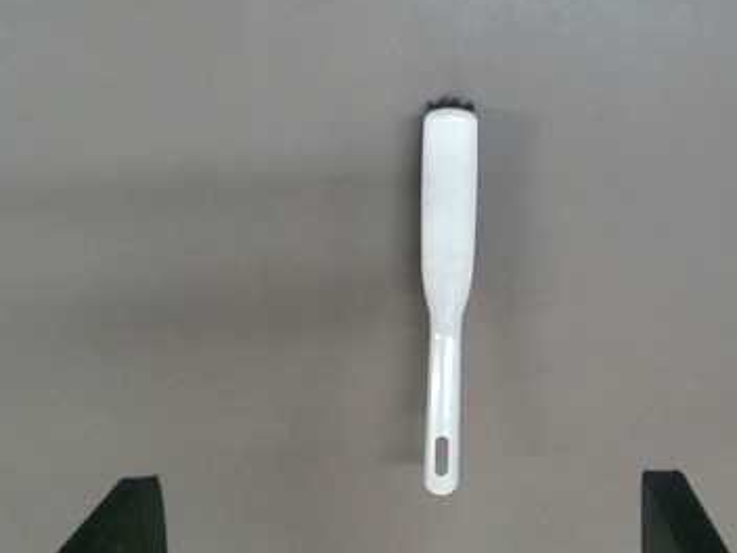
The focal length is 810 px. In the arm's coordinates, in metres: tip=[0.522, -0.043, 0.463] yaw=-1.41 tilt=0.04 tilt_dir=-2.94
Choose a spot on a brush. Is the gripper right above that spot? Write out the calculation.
Brush: pixel (449, 252)
Where the gripper would land: (435, 183)
Error right in the image ≈ 0.009 m
Error up in the image ≈ -0.050 m
Image right, in the arm's axes = (cos(yaw), sin(yaw)) = (cos(-1.41), sin(-1.41)) = (0.160, -0.987)
Image up, in the arm's axes = (-sin(yaw), cos(yaw)) = (0.987, 0.160)
Move = error right × image right + error up × image up = 0.009 × (0.160, -0.987) + (-0.050) × (0.987, 0.160) = (-0.048, -0.017) m
New position = tip + move = (0.522, -0.043) + (-0.048, -0.017) = (0.474, -0.060) m
Distance to move = √((-0.048)² + (-0.017)²) = 0.051 m
Lined up (within 0.02 m)? 0.051 ≥ 0.02, so no
